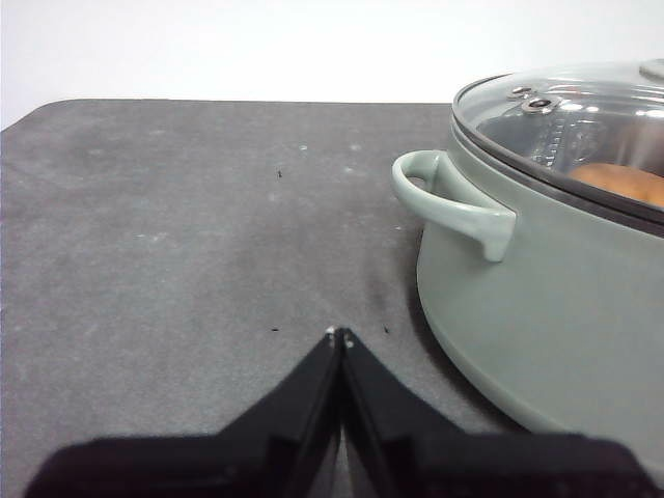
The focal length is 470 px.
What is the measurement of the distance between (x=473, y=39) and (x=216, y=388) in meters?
0.659

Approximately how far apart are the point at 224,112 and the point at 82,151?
0.678ft

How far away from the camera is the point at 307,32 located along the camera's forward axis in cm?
68.7

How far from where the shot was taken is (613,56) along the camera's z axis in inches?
29.41

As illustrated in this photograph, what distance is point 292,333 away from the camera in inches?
11.88

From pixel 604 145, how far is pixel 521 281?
0.174 meters

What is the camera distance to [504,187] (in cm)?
19.7

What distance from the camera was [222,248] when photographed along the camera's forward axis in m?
0.381

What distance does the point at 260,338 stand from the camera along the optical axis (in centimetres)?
29.7

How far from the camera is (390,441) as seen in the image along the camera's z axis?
69mm

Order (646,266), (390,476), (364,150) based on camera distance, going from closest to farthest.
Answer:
(390,476)
(646,266)
(364,150)

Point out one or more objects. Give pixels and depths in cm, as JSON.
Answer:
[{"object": "pot", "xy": [541, 301], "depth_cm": 19.5}, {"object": "orange-brown potato", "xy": [628, 184], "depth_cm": 27.2}]

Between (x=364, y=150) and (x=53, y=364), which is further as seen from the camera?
(x=364, y=150)

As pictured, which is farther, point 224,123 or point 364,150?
point 224,123

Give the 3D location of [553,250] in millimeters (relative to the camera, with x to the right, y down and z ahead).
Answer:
(83, 0, 184)

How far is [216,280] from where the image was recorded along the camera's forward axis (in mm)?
345

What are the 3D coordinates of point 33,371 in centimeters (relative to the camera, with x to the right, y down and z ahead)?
(-17.4, 7.0, 26.9)

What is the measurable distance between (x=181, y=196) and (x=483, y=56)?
0.528 meters
